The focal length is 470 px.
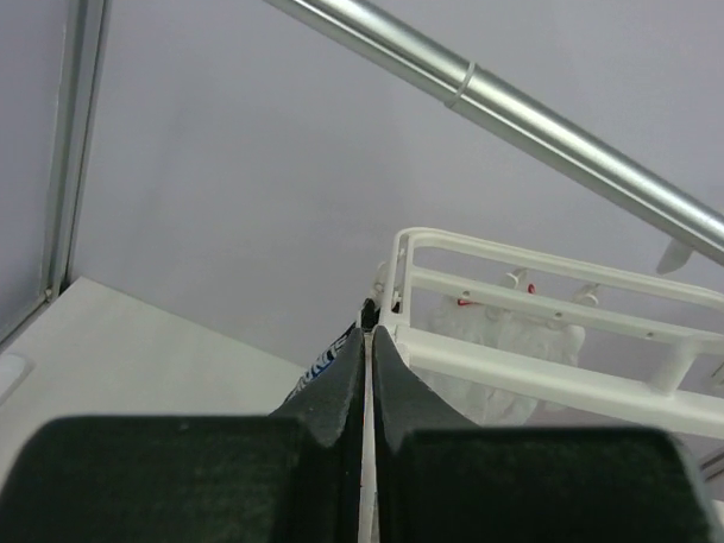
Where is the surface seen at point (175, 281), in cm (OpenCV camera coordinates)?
(-29.6, 1.5, 74.2)

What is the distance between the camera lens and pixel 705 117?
20.82 inches

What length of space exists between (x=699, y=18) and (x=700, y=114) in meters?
0.10

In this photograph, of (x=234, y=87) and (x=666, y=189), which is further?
(x=234, y=87)

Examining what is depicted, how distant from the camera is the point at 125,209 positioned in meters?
0.68

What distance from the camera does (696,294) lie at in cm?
36.5

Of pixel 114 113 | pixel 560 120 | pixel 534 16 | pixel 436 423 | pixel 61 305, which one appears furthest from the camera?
pixel 61 305

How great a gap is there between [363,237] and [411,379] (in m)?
0.56

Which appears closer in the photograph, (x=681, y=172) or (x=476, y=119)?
(x=476, y=119)

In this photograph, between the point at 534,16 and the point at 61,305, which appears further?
the point at 61,305

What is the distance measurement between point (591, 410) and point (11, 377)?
648 millimetres

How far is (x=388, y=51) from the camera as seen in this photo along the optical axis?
17.6cm

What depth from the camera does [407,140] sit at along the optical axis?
0.58 m

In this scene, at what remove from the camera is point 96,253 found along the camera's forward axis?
0.73 meters

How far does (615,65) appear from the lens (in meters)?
0.51

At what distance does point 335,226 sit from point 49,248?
429mm

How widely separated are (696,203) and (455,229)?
1.402 feet

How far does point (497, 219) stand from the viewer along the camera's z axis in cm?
62.4

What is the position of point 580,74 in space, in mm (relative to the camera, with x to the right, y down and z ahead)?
(246, -222, 517)

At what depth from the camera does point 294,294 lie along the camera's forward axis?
73.1cm

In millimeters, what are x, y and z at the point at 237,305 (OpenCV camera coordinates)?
(-202, 56, 758)

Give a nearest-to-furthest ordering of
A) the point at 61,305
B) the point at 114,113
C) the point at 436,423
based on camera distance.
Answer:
the point at 436,423, the point at 114,113, the point at 61,305

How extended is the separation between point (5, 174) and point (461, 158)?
52.8cm
